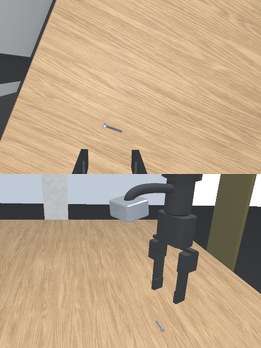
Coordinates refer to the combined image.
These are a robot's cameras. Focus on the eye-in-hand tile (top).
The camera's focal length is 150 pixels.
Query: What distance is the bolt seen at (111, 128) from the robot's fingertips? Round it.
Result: 7cm
